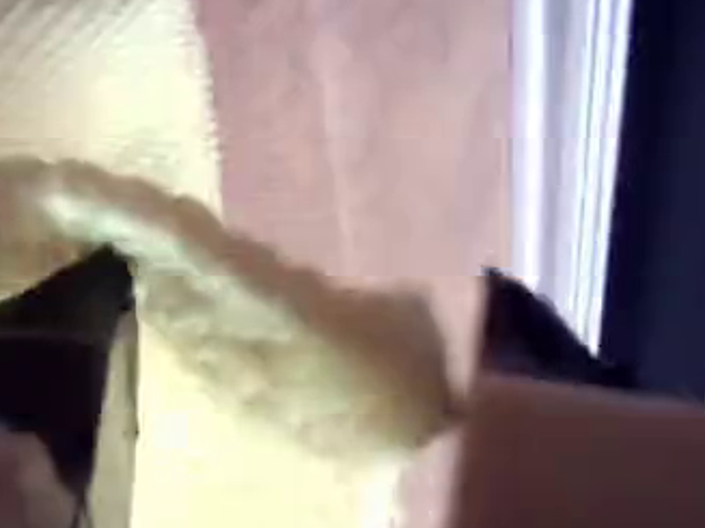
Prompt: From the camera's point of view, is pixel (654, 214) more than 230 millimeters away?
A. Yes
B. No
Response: A

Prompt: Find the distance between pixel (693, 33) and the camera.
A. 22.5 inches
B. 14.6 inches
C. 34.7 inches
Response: B

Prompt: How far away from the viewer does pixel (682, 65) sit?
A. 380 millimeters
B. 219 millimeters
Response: A

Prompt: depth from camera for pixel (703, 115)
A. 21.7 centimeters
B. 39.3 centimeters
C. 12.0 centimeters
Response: B

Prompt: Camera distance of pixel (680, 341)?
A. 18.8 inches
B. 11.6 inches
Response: A

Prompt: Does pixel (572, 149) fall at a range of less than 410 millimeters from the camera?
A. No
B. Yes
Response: B

